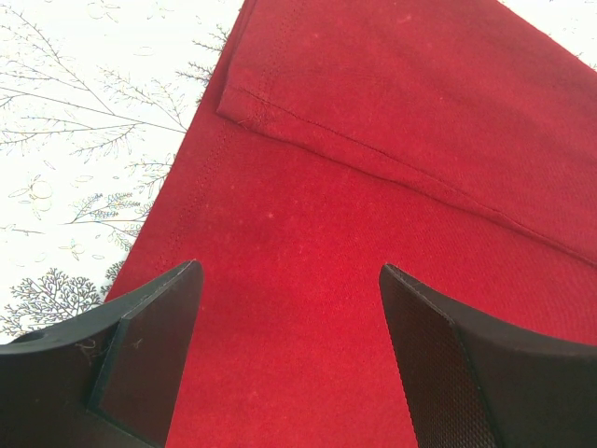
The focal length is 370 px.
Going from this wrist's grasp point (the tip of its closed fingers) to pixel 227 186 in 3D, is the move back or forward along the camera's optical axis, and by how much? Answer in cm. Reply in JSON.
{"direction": "forward", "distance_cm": 6.7}

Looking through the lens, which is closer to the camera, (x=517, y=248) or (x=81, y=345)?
(x=81, y=345)

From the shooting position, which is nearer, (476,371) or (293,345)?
(476,371)

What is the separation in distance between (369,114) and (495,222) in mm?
126

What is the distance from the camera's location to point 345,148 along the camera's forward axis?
8.95 inches

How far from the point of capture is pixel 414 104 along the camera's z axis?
0.23 meters

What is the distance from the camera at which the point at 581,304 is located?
295 mm

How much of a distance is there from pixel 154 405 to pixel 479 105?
0.25 m

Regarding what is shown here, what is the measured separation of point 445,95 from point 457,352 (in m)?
0.20

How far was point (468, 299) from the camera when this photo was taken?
270 millimetres

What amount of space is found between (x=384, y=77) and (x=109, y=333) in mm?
209

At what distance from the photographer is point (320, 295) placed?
242 mm

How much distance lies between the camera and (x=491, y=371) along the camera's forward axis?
0.07 meters

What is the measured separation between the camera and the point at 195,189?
213mm

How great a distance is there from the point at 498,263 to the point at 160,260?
238mm

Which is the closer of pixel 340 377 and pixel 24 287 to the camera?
pixel 24 287

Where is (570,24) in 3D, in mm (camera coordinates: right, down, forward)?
(194, -141, 251)

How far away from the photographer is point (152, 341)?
0.329 ft

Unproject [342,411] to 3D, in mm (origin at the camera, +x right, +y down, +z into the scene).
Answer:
(37, 132, 262)

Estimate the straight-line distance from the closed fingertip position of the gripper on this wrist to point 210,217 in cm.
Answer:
8.6

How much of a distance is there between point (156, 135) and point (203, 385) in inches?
6.21

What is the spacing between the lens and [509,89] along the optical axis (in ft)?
0.81

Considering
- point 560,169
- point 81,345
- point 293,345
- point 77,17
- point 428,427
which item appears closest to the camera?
point 81,345

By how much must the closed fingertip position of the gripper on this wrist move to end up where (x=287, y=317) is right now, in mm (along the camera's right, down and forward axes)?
(-1, 41, 90)

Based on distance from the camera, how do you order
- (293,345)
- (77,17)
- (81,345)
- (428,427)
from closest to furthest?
(81,345)
(428,427)
(77,17)
(293,345)

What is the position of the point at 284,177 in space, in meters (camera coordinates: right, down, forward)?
(-0.004, -0.030, 0.223)

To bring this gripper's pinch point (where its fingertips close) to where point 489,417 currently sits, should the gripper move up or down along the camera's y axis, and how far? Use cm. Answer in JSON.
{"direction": "down", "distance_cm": 1.7}
